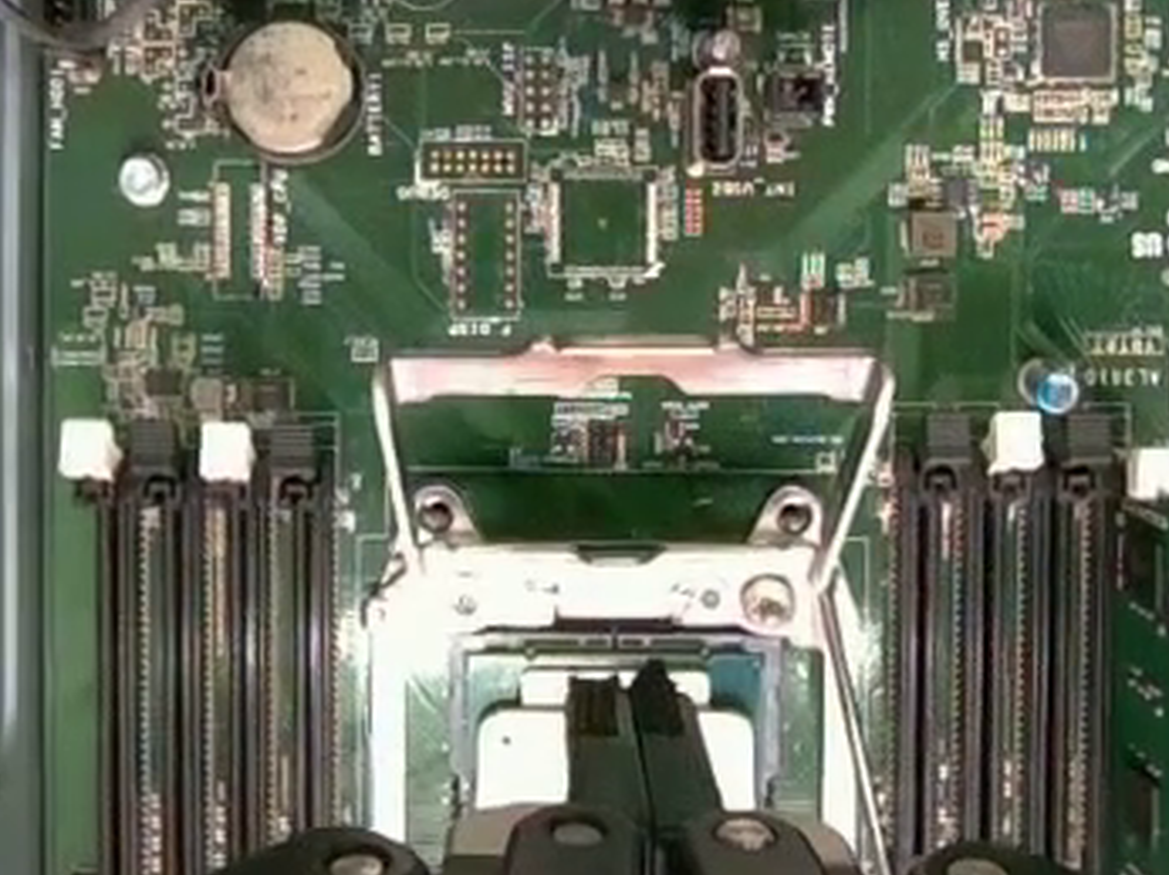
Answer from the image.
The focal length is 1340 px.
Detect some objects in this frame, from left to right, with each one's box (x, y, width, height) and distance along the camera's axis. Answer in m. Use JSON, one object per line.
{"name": "black RAM slot", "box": [193, 483, 50, 392], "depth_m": 0.209}
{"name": "black RAM slot", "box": [892, 449, 47, 426], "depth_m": 0.206}
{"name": "black RAM slot", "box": [976, 473, 61, 372], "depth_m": 0.204}
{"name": "black RAM slot", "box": [1047, 456, 71, 419], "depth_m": 0.205}

